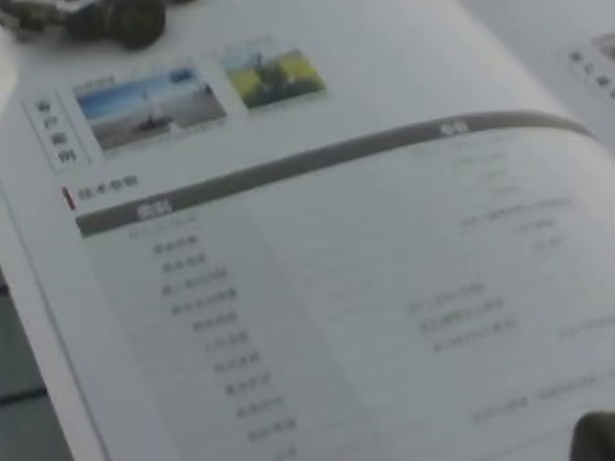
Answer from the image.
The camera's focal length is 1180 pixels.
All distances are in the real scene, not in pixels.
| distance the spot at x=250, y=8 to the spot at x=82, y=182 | 0.106 m |
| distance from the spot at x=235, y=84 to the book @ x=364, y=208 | 0.063 m |
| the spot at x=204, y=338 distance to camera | 0.302 m |
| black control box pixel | no black control box visible |
